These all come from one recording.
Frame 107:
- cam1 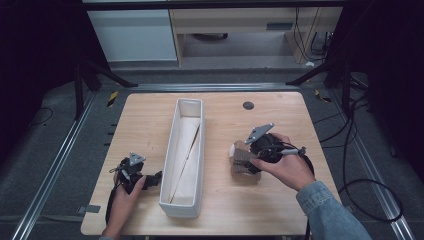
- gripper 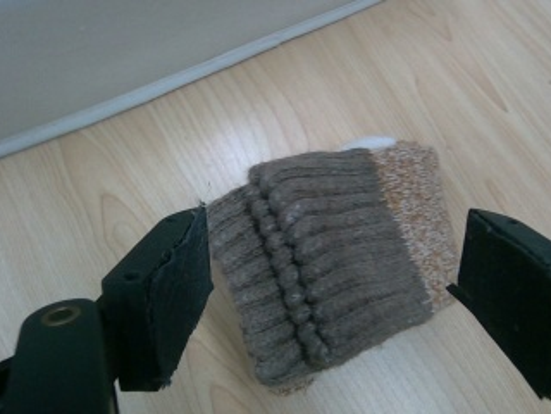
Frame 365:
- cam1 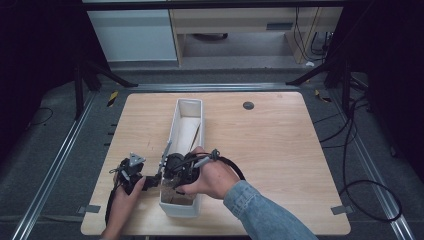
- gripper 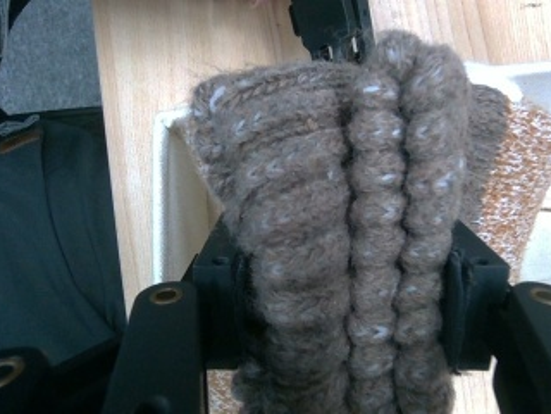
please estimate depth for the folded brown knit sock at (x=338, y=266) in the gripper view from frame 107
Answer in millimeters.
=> Close to 145 millimetres.
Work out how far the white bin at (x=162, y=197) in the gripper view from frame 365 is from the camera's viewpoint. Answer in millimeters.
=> Close to 135 millimetres.
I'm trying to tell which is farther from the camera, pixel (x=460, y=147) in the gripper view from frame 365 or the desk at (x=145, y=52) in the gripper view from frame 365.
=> The desk at (x=145, y=52) in the gripper view from frame 365.
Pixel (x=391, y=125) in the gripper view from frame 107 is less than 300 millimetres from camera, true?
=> Yes.
